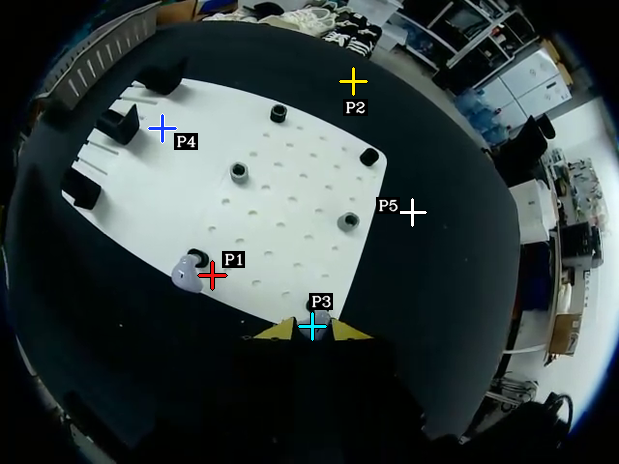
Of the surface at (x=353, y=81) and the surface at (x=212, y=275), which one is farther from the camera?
The surface at (x=353, y=81).
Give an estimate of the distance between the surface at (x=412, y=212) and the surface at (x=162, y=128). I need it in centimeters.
23.4 centimeters.
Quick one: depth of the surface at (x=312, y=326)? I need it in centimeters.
9.3 centimeters.
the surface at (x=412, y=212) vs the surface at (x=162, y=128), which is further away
The surface at (x=412, y=212).
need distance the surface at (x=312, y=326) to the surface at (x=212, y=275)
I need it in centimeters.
7.0 centimeters.
